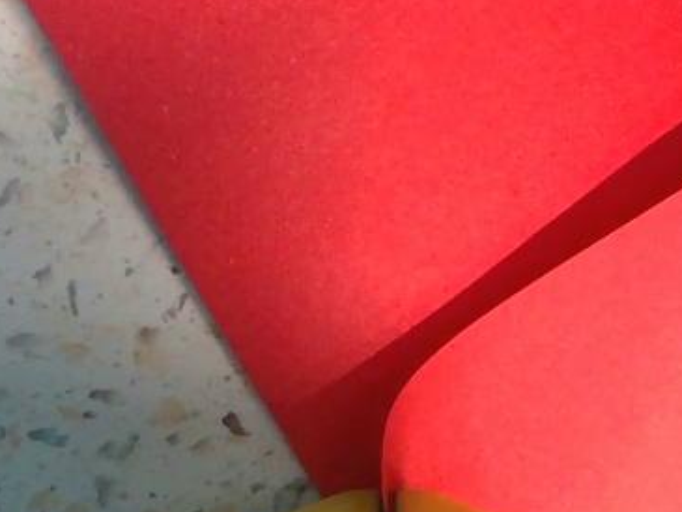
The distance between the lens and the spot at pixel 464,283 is 9.4 centimeters.
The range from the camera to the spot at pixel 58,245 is 7.9 centimeters.
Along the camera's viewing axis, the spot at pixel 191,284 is 8.3 centimeters out.
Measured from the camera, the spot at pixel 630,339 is 10.2 centimeters away.
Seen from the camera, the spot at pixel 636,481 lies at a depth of 10.5 centimeters.
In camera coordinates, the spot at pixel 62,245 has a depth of 7.9 centimeters.
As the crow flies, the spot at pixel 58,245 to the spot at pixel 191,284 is 1.5 centimeters.
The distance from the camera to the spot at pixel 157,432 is 8.4 centimeters.
